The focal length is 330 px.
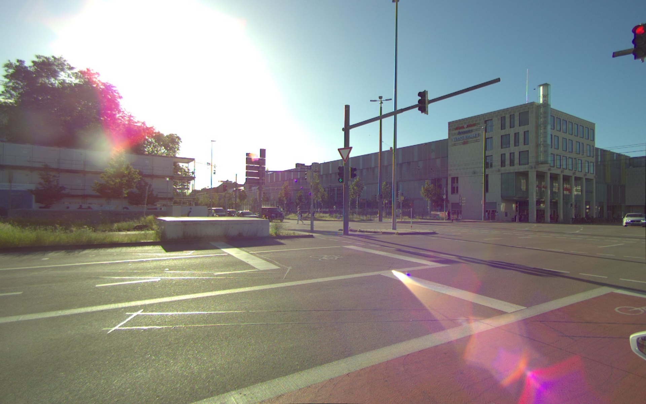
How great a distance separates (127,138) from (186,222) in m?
49.1

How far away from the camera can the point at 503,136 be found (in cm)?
6443

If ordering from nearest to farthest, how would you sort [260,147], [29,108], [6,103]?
[260,147] < [29,108] < [6,103]

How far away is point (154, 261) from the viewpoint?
813 centimetres

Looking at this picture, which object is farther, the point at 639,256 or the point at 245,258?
the point at 639,256

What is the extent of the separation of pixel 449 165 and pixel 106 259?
74.0m

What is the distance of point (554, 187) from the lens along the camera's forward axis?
65929 millimetres

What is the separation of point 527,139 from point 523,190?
32.2ft

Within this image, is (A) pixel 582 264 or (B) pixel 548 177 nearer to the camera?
(A) pixel 582 264

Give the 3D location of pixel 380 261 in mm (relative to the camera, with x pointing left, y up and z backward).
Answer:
(-1391, -1389, -8466)

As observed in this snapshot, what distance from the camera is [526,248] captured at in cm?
1165

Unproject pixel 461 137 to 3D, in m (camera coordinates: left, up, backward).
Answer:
(-29.29, 13.88, -71.42)

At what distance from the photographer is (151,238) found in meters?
11.5

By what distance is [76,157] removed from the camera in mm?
40310

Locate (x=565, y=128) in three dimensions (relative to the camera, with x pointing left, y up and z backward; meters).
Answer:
(-48.88, 14.87, -67.49)

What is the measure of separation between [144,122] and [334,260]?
67.2 m

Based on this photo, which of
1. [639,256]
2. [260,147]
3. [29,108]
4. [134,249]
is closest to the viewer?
[134,249]

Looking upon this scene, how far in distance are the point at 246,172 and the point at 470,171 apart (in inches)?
2098

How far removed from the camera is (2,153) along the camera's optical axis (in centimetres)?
3666

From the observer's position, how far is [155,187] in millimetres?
45001

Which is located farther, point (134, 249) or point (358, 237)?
point (358, 237)

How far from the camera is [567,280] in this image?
6708mm

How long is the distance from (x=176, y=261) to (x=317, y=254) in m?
3.62
